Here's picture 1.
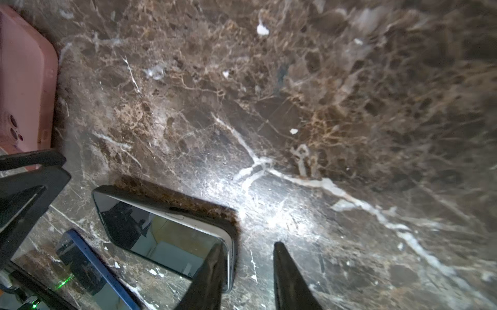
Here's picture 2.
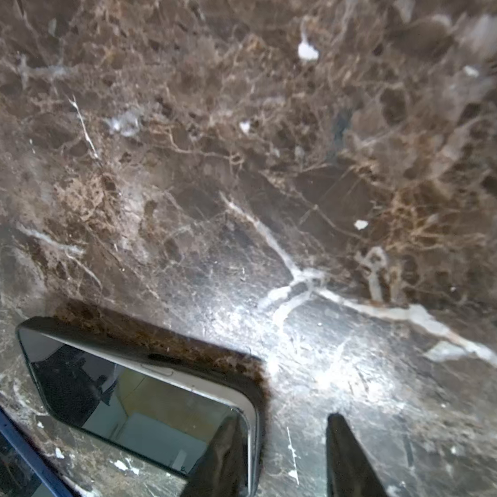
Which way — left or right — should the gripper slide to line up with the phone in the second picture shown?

left

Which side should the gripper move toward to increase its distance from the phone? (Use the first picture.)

right

